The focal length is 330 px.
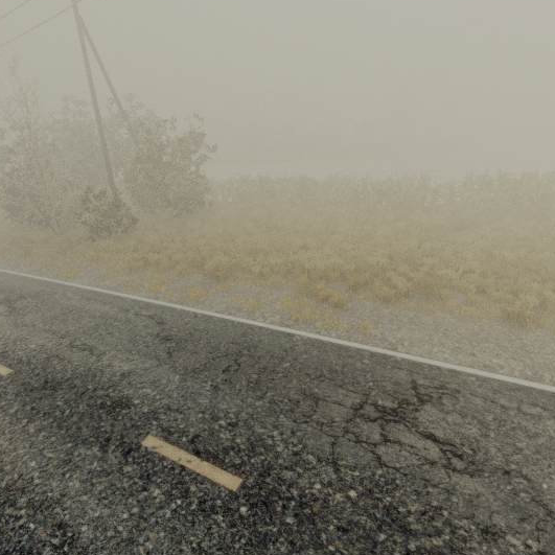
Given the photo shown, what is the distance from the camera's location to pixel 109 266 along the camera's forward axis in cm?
1357

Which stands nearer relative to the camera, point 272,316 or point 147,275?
point 272,316

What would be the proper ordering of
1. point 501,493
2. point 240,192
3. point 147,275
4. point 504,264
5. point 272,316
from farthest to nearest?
point 240,192
point 147,275
point 504,264
point 272,316
point 501,493

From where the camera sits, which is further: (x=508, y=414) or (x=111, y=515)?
(x=508, y=414)

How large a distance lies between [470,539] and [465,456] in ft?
3.50

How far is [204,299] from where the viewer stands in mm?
10088

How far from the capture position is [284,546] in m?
3.74

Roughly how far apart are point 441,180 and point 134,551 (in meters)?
30.0

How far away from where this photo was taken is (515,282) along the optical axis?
8.86 meters

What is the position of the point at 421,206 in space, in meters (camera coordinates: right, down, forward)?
(7.54, -3.72, 17.03)

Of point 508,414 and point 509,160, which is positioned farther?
point 509,160

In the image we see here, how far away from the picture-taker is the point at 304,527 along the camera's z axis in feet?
12.7

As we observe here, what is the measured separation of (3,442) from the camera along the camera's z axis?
556 cm

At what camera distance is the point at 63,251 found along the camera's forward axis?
53.9ft

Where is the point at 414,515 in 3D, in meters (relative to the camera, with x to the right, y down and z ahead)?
(1.58, 2.73, 3.85)

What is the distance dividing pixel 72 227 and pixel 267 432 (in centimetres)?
1869

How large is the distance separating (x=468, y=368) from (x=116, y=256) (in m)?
14.0

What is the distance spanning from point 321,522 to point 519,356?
5.13 m

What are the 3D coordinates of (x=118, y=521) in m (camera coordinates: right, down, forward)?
(-1.91, 2.94, 4.22)

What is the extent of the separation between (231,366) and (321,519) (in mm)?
3316

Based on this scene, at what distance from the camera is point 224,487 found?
4.43 meters

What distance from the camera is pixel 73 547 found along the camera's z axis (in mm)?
4019

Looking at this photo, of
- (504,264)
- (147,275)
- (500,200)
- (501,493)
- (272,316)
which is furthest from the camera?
(500,200)
